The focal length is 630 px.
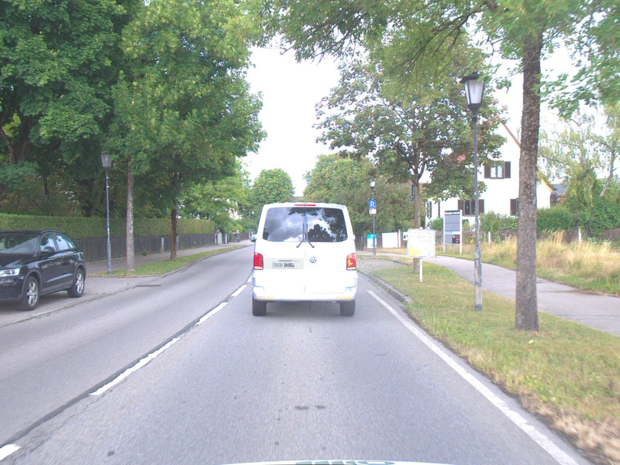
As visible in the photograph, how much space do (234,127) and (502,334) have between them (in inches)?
618

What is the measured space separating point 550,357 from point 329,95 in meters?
15.4

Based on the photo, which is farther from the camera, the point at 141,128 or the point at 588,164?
the point at 588,164

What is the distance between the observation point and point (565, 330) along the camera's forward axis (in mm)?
9092

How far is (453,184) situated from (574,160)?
80.7 ft

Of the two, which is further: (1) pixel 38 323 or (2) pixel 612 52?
(1) pixel 38 323

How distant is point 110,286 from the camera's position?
18348 mm

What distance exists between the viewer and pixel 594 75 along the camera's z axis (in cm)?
589

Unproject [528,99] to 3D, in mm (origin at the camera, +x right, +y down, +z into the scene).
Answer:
(2996, -1735, 8558)

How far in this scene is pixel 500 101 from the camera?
1897 cm

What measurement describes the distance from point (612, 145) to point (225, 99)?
2669 cm

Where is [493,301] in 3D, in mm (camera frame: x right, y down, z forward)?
(3838, 1371, 13092)

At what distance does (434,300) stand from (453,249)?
21.7 m

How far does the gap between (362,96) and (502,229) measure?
2337 centimetres

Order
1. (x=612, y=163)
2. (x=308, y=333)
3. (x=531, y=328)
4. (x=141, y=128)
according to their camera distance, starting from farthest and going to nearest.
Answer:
(x=612, y=163) > (x=141, y=128) > (x=308, y=333) > (x=531, y=328)

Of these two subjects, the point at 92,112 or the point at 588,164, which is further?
the point at 588,164

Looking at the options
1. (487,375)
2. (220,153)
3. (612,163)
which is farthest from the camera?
(612,163)

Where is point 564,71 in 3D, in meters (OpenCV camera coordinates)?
(2.52, -1.52, 6.17)

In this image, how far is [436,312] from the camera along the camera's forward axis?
1107cm

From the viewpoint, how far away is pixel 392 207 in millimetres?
40186

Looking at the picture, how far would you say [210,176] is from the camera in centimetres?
3094

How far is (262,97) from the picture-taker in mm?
22741

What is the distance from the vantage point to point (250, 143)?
74.8ft
